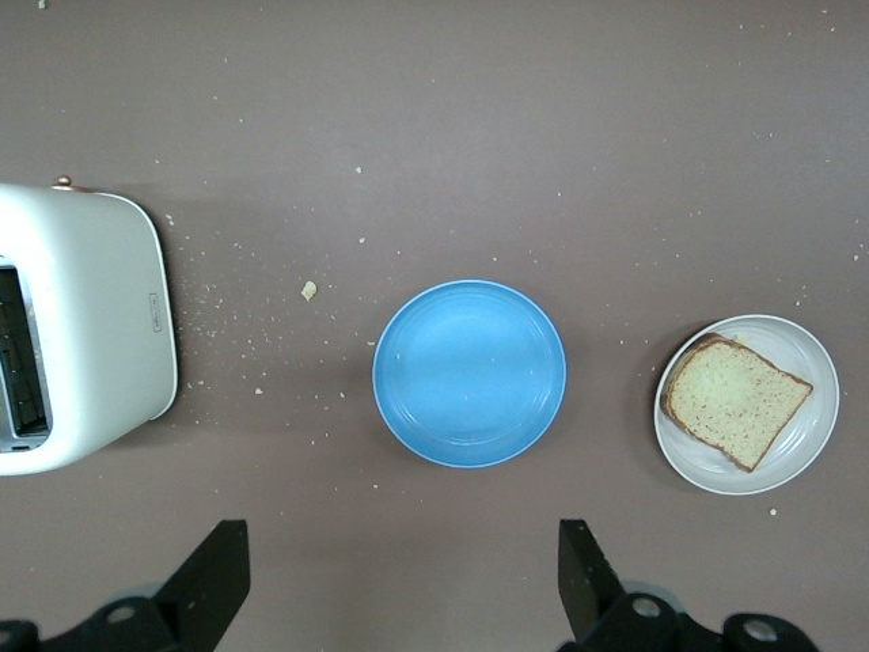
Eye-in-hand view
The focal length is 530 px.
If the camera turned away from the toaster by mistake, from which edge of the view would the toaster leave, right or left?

left

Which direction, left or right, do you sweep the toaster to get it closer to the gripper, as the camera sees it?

right

